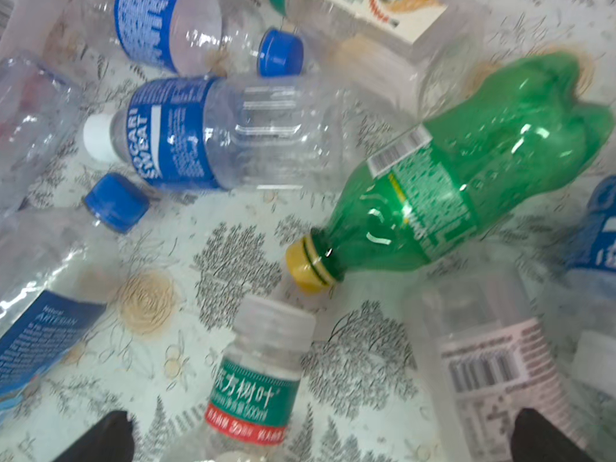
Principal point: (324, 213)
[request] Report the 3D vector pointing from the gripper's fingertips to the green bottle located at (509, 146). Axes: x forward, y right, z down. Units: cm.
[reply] (7.6, 8.3, -7.7)
